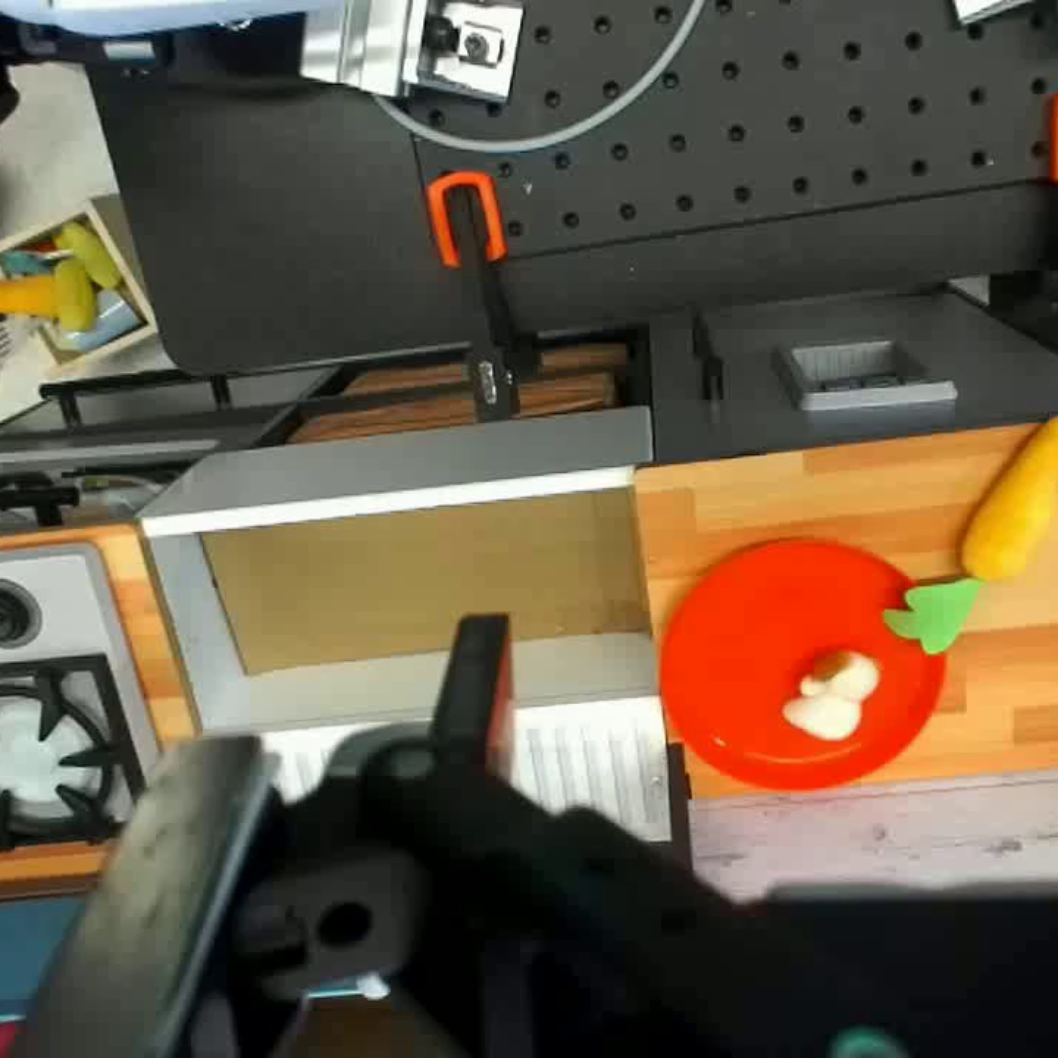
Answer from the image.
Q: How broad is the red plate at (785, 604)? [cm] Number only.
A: 18.7
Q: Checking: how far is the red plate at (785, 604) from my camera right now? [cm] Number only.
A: 70.2
